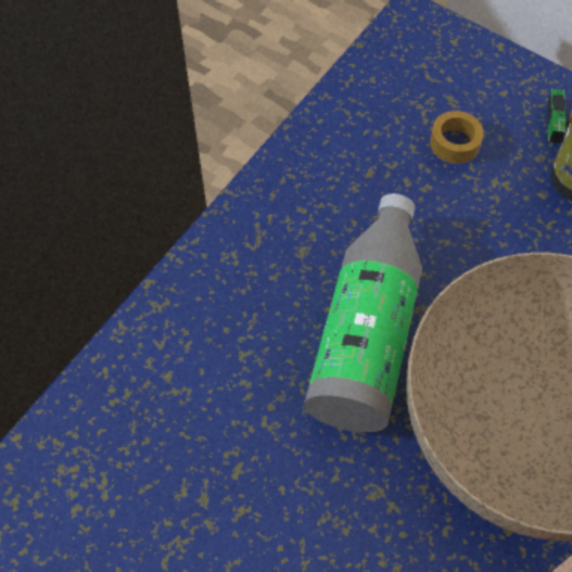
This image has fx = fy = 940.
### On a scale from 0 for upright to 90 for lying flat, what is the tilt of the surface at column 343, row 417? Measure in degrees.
0

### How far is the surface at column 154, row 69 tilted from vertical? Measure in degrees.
0

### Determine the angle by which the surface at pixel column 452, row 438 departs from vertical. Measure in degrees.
57

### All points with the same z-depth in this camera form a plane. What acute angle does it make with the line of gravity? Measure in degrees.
61

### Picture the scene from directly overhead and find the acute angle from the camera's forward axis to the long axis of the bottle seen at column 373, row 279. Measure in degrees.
16

